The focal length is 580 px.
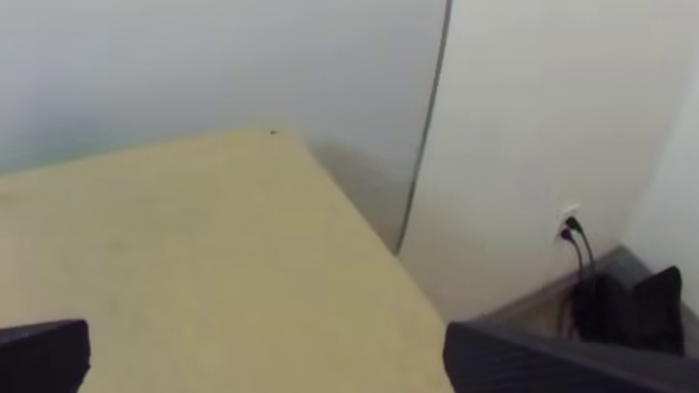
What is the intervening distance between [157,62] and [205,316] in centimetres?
31.3

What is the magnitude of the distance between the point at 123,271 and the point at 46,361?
0.379 meters

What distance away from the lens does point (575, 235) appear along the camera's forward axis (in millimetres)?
1411

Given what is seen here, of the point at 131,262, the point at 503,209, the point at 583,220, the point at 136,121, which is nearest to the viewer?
the point at 131,262

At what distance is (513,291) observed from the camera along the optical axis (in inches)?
55.27

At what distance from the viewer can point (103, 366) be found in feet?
1.185

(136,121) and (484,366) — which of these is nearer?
(484,366)

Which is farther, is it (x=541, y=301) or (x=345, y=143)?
(x=541, y=301)

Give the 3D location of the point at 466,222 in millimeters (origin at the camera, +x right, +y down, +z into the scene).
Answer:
(225, 50, 1095)

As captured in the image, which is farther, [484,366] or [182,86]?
[182,86]

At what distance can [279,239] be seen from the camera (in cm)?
48.8

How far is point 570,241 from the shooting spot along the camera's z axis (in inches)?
55.49

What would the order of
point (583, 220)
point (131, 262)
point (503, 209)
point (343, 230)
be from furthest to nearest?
point (583, 220), point (503, 209), point (343, 230), point (131, 262)

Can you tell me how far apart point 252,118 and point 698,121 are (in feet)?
4.119

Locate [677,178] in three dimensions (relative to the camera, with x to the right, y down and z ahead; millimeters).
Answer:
(937, -46, 1449)

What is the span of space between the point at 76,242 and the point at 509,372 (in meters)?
0.444

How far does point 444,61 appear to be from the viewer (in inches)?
32.13

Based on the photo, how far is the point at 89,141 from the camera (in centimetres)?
59.9

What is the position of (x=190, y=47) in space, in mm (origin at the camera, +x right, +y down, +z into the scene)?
(-172, -165, 604)

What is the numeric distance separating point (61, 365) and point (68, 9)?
52.3 centimetres

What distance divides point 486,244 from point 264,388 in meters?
0.889

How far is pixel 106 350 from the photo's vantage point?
373 millimetres

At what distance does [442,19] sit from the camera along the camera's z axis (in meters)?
0.770
